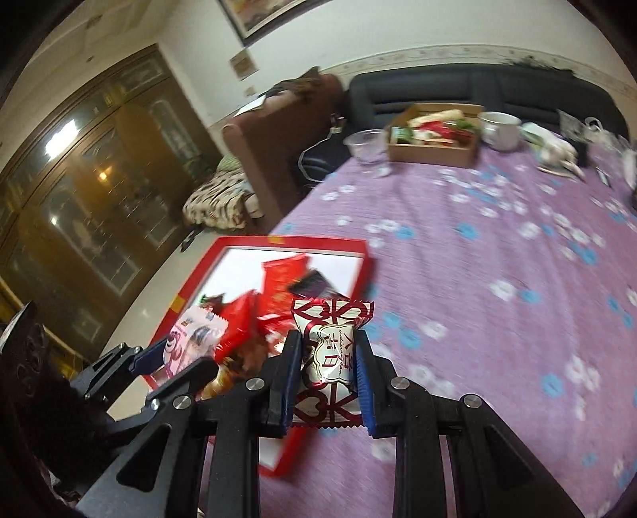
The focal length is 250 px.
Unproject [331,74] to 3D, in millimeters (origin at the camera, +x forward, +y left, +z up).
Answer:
(1365, -47, 1481)

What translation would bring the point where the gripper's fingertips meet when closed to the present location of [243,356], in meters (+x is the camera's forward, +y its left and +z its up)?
(0.082, 0.077, -0.039)

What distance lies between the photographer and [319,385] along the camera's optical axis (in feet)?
0.32

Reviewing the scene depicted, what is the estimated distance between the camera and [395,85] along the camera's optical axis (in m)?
1.10

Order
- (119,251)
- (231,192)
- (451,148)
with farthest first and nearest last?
(119,251) > (231,192) > (451,148)

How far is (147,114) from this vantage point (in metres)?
1.85

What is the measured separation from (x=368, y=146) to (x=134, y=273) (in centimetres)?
303.4

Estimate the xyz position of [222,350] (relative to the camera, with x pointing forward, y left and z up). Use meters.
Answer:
(0.209, 0.097, -0.071)

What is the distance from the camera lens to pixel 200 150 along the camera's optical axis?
2.58m

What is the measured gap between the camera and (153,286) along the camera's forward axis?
2.26 m

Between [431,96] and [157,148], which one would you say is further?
[157,148]

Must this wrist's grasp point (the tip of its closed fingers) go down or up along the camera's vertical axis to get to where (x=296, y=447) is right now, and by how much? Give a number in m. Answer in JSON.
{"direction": "down", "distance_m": 0.109}

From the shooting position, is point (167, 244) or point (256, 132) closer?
point (256, 132)

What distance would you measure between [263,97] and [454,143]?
118.7cm

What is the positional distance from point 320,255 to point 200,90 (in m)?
3.25

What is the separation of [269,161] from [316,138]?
38.1 cm

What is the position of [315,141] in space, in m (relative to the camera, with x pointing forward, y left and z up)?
(1.383, 0.057, 0.841)

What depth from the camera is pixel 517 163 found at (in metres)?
0.30

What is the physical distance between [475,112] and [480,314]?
0.56 meters

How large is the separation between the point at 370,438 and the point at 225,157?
2.84 metres

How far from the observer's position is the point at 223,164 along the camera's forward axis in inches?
91.41

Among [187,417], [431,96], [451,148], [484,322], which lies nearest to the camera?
[187,417]

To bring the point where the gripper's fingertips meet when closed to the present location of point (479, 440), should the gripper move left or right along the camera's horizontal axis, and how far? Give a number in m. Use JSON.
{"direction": "right", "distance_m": 0.043}

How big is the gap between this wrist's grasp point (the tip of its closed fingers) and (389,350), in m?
0.11

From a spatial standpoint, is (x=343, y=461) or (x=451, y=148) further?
(x=451, y=148)

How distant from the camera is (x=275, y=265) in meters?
0.32

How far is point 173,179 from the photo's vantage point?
2433mm
